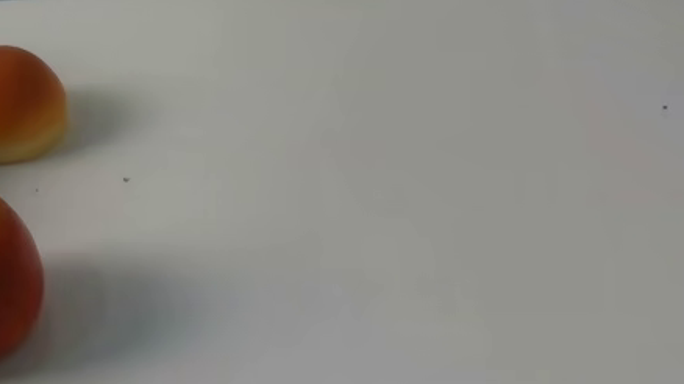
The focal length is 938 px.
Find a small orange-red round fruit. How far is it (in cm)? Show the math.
Location: (3, 104)
Edges: (4, 46), (4, 163)
Size in pixels = 163 - 46 = 117 px
Physical size ≈ 6.6 cm
Distance from the camera = focal length · physical size / size in pixels = 938 · 6.6 / 117 = 52.9 cm
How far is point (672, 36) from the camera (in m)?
0.61
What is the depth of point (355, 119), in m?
0.56
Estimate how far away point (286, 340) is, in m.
0.46
